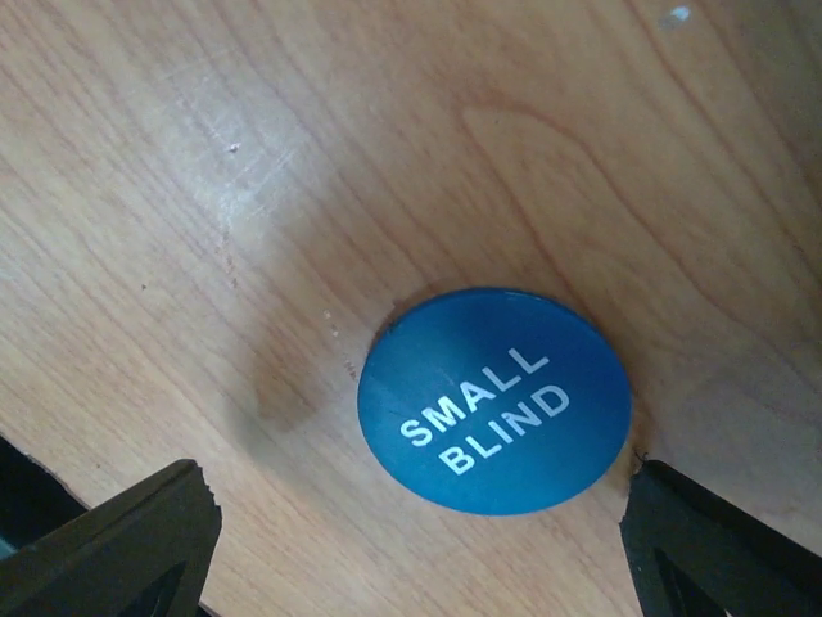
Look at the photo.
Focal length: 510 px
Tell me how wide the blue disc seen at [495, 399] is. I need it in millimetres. 49
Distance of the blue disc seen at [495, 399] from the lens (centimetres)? 9.0
